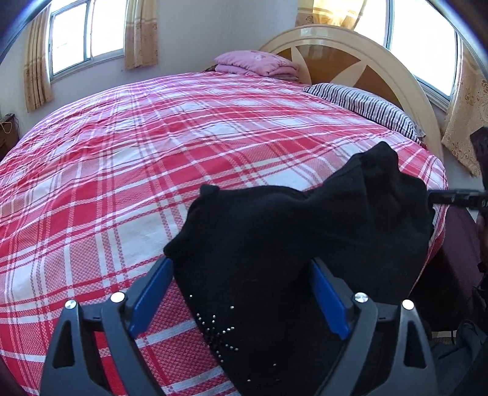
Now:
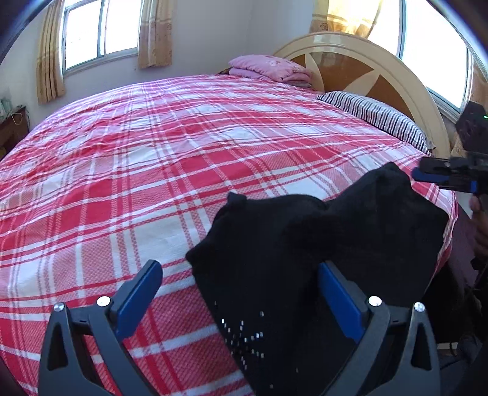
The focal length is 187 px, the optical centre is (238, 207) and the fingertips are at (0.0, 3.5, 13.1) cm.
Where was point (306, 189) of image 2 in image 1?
[287, 180]
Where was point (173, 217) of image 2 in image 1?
[153, 214]
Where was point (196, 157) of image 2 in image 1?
[178, 154]
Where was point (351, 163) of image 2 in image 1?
[335, 152]
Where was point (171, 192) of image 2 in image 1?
[152, 190]
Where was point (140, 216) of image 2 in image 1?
[123, 215]
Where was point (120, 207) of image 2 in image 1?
[104, 208]
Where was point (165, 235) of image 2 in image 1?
[147, 232]
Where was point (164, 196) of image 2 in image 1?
[146, 195]
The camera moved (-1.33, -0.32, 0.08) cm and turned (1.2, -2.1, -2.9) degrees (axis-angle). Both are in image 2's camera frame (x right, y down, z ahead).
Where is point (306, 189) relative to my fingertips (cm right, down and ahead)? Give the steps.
Match in image 1: (287, 180)
Lens distortion: too large to triangulate
Estimated depth ~ 21.4 cm
Right of the camera ~ 8.2 cm
Down from the camera ~ -2.2 cm
From the fingertips = (right, down, depth) - fingertips = (8.2, -2.2, 21.4) - (0.0, 3.5, 13.1) = (8.2, -5.7, 8.3) cm
Between the fingers? no
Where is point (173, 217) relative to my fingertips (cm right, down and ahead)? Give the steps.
Match in image 1: (153, 214)
Lens distortion: too large to triangulate
Estimated depth ~ 16.8 cm
Right of the camera ~ -6.1 cm
Down from the camera ~ 0.9 cm
From the fingertips = (right, down, depth) - fingertips = (-6.1, 0.9, 16.8) - (0.0, 3.5, 13.1) = (-6.1, -2.6, 3.7) cm
Between the fingers? no
